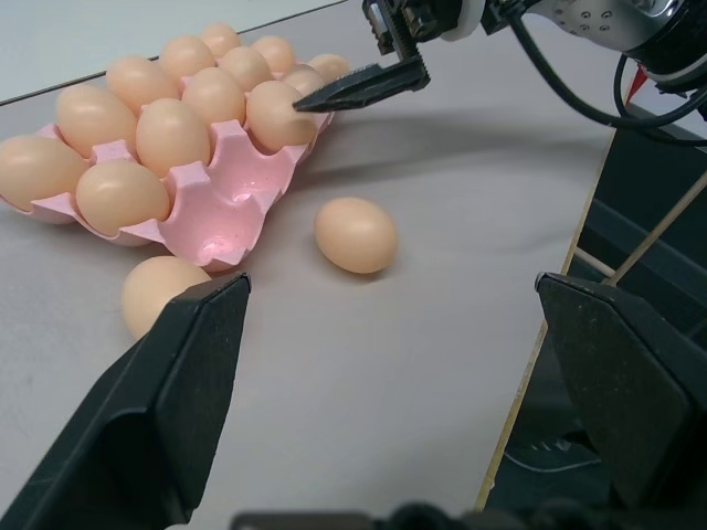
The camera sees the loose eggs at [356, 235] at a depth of 8.8in.
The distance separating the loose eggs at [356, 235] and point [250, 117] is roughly 4.1in.
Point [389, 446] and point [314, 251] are 4.6in apart.
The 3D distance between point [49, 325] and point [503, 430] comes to 8.2in.
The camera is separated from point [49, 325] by 7.5in.
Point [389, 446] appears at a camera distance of 7.1in.
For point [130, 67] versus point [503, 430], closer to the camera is point [503, 430].
